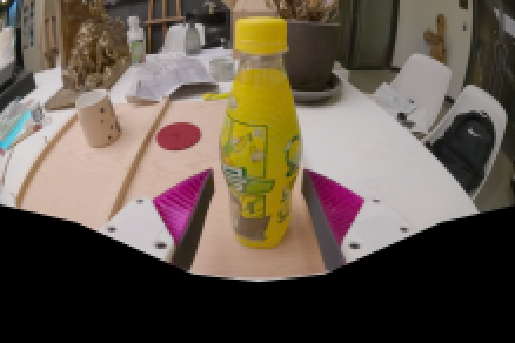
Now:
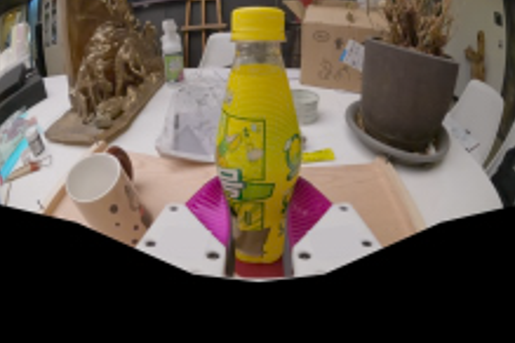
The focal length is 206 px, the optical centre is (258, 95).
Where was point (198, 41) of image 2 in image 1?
[159, 33]
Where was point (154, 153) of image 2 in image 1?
[123, 101]
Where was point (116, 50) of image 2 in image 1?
[96, 40]
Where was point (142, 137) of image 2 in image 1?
[116, 96]
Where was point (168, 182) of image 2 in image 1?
[131, 113]
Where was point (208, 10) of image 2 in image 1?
[168, 5]
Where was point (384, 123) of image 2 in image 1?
hidden
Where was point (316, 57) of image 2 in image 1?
hidden
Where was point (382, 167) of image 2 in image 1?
hidden
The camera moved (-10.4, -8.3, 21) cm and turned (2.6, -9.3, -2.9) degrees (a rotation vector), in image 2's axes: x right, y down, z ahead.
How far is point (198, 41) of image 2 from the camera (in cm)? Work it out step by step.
In image 1: (159, 33)
Lens distortion: too large to triangulate
Estimated depth ≈ 226.9 cm
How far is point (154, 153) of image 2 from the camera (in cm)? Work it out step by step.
In image 1: (123, 101)
Lens distortion: too large to triangulate
Estimated depth ≈ 34.4 cm
